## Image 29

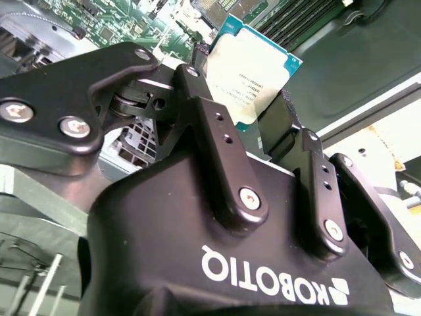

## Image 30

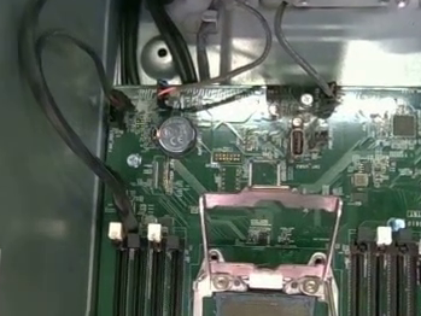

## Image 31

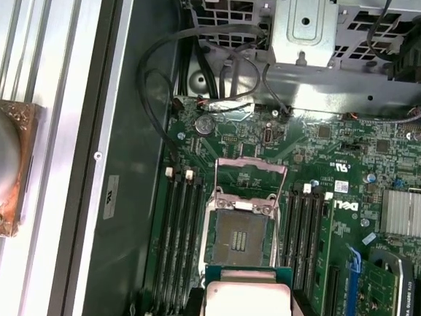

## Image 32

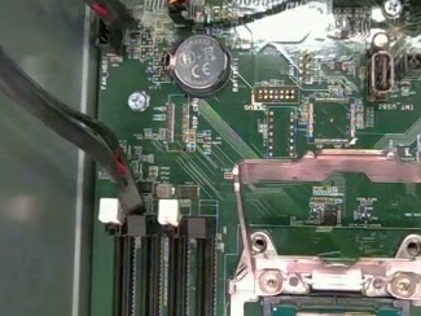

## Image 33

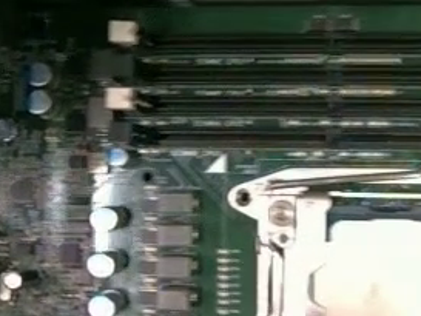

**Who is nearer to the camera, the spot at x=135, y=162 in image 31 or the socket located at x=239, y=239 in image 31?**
the spot at x=135, y=162 in image 31

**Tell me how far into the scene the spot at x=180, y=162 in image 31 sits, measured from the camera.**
30.7 centimeters

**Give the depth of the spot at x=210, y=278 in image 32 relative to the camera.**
18.7 centimeters

